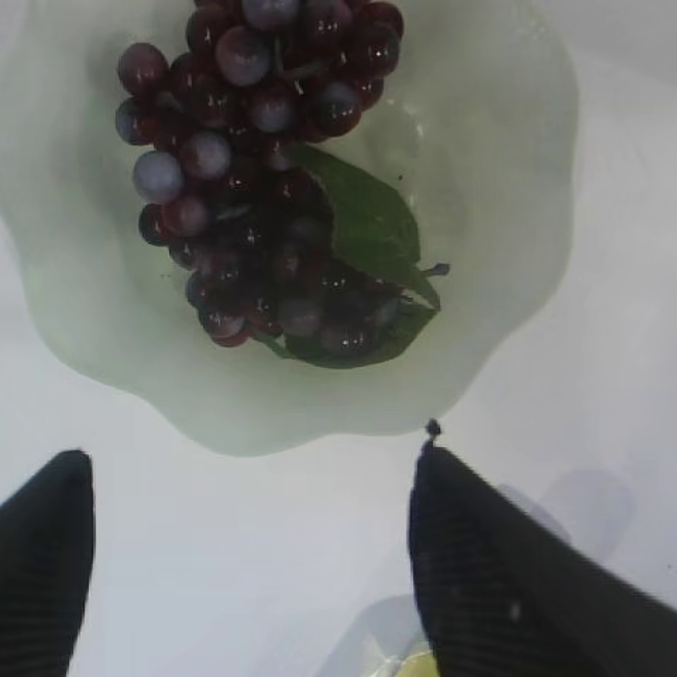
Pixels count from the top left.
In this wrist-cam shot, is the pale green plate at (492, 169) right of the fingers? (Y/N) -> Y
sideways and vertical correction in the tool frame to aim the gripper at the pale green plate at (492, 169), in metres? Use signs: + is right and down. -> (0.101, -0.025)
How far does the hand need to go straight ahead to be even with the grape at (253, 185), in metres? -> 0.153
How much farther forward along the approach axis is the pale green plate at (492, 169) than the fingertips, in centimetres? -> 19.0
